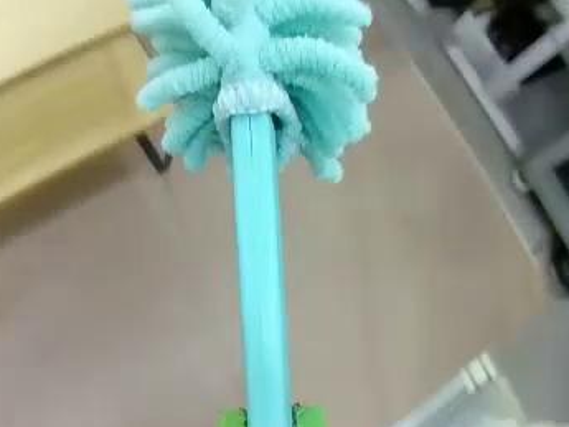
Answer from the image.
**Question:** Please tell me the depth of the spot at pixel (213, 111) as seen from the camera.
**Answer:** 0.125 m

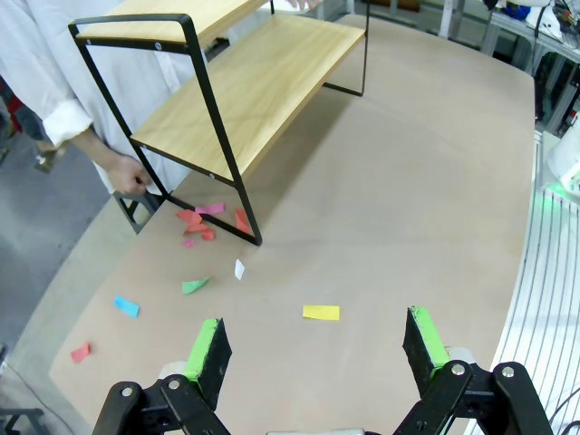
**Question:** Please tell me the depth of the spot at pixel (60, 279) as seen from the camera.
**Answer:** 1.475 m

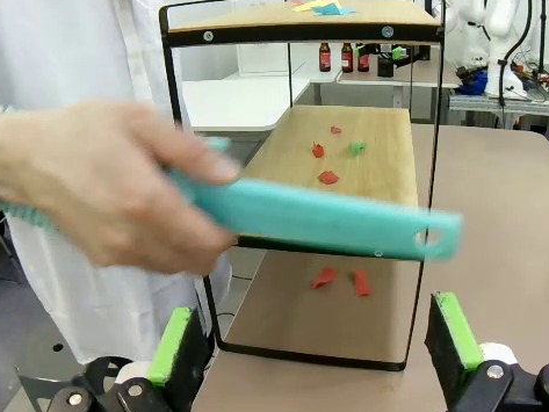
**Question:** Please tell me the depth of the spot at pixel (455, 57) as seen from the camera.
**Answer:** 2.375 m

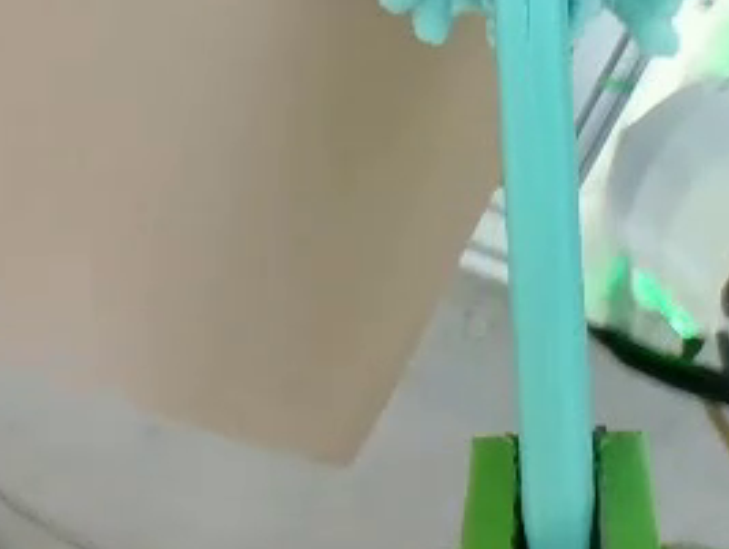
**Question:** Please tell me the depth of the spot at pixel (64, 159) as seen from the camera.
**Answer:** 0.458 m

